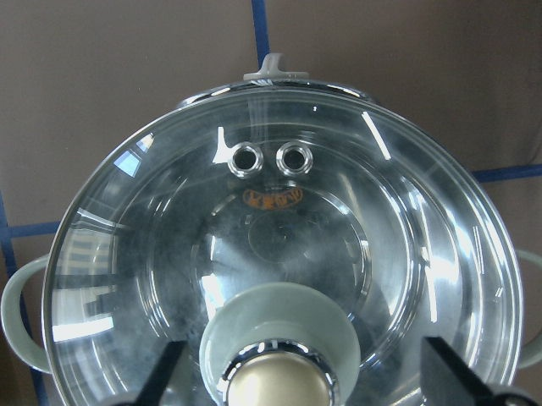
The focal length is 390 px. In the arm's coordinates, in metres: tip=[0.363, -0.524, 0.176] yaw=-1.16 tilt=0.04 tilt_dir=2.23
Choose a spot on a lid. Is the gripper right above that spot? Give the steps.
Lid: pixel (403, 232)
Going straight down, the gripper lands at: (302, 347)
Error right in the picture ≈ 0.061 m
Error up in the picture ≈ 0.033 m
Picture right, in the arm's axes = (cos(yaw), sin(yaw)) = (cos(-1.16), sin(-1.16)) = (0.399, -0.917)
Picture up, in the arm's axes = (-sin(yaw), cos(yaw)) = (0.917, 0.399)
Move = error right × picture right + error up × picture up = 0.061 × (0.399, -0.917) + 0.033 × (0.917, 0.399) = (0.055, -0.043) m
New position = tip + move = (0.363, -0.524) + (0.055, -0.043) = (0.418, -0.567) m
Distance to move = √(0.055² + (-0.043)²) = 0.070 m
Lined up (within 0.02 m)? 0.070 ≥ 0.02, so no
